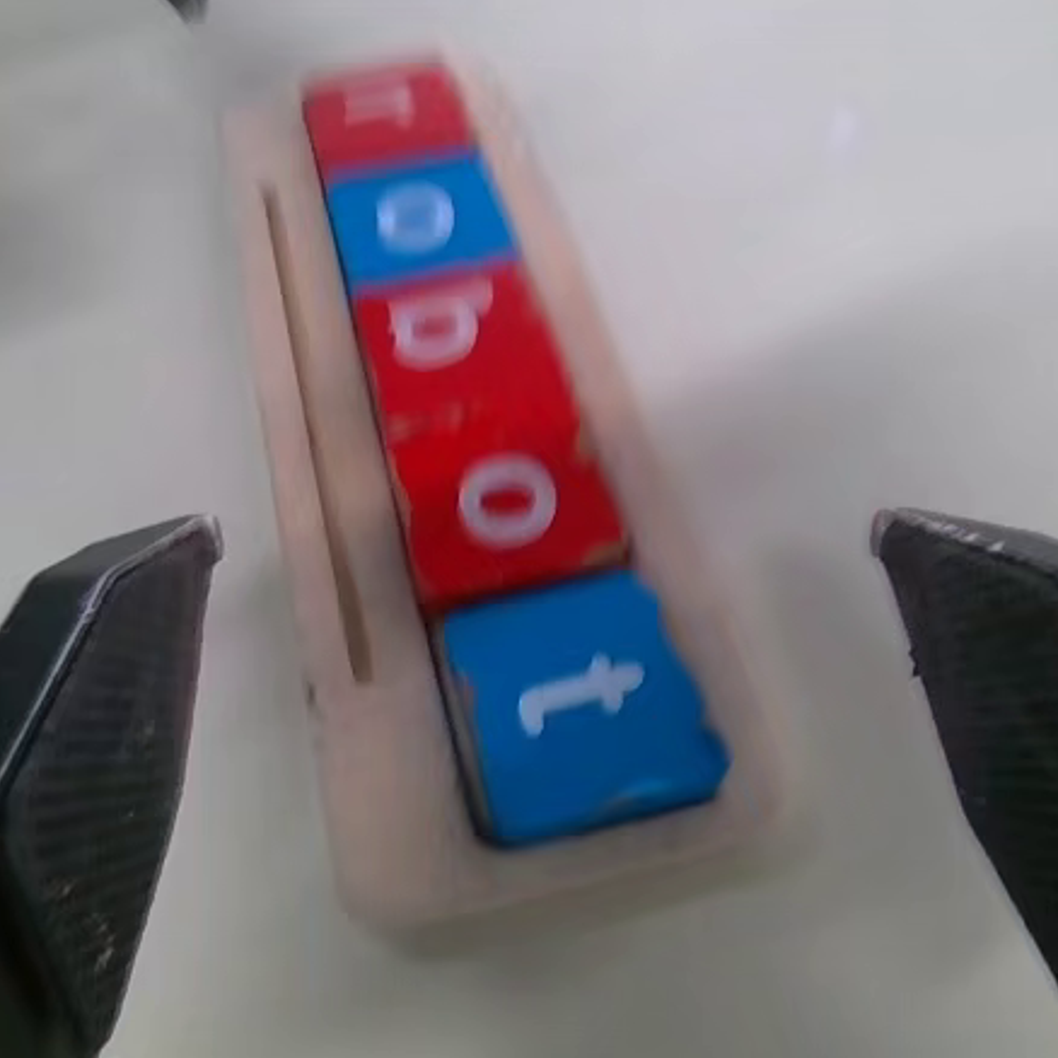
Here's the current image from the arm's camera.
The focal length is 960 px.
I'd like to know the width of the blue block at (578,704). The blue block at (578,704): about 28 millimetres.
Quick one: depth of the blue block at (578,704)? 115 millimetres, roughly.
